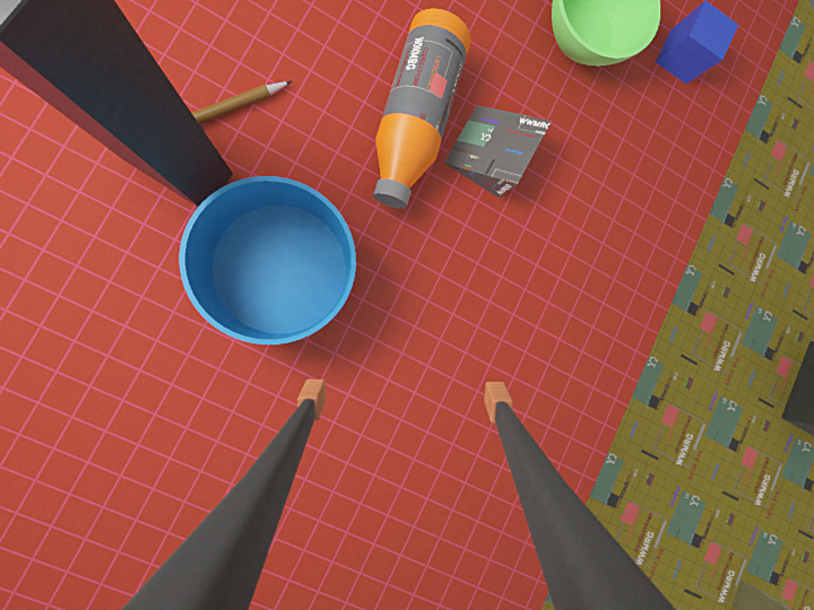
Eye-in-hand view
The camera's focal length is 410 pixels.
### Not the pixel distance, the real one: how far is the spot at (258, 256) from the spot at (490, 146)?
around 230 mm

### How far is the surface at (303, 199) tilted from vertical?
around 2 deg

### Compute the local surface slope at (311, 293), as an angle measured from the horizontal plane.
around 0 deg

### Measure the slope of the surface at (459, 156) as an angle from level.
around 34 deg

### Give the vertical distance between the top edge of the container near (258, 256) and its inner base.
around 59 mm

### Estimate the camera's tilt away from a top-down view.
around 10 deg

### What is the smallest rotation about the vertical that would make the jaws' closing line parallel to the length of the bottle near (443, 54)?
around 74 deg

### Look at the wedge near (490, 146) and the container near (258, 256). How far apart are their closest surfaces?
around 122 mm

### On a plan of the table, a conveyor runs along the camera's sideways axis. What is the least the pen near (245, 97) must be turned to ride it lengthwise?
around 27 deg

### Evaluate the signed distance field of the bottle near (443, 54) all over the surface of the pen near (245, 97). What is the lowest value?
around 86 mm

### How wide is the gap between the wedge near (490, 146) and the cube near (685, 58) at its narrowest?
around 172 mm

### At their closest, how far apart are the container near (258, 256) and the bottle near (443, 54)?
around 40 mm

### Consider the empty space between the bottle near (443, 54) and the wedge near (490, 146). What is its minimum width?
around 21 mm

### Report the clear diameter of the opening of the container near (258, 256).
around 114 mm

